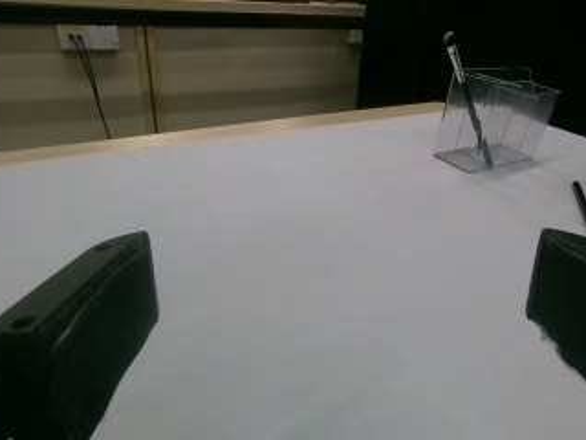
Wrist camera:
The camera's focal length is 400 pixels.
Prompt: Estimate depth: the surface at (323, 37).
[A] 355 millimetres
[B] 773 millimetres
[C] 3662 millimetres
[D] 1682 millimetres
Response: [D] 1682 millimetres

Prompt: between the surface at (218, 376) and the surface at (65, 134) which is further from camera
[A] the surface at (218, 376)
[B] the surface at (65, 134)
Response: [B] the surface at (65, 134)

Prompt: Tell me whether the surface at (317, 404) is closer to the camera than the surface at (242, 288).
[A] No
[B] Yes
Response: [B] Yes

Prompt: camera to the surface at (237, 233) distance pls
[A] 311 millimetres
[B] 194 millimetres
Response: [A] 311 millimetres

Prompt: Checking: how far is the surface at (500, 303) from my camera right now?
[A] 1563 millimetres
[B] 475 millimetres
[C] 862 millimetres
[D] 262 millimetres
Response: [D] 262 millimetres

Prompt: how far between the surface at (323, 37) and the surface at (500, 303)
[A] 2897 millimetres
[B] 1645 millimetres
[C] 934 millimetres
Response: [B] 1645 millimetres

